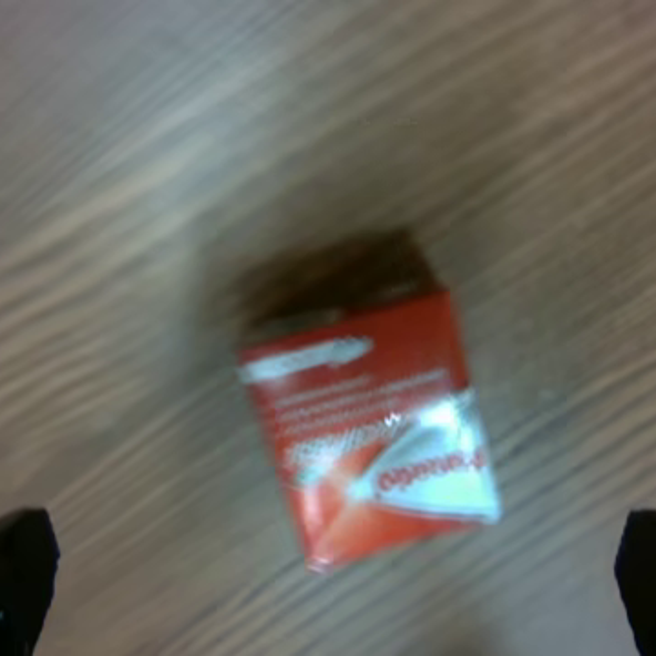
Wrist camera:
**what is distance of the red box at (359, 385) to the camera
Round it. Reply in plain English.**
From the viewpoint of this photo, the red box at (359, 385) is 19cm away.

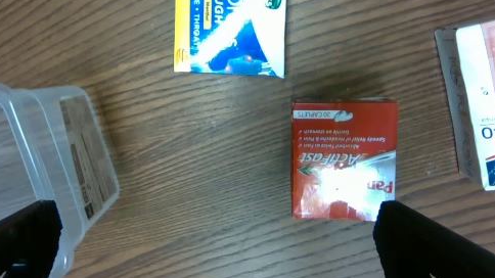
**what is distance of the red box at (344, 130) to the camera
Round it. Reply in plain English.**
From the viewpoint of this photo, the red box at (344, 130) is 23cm away.

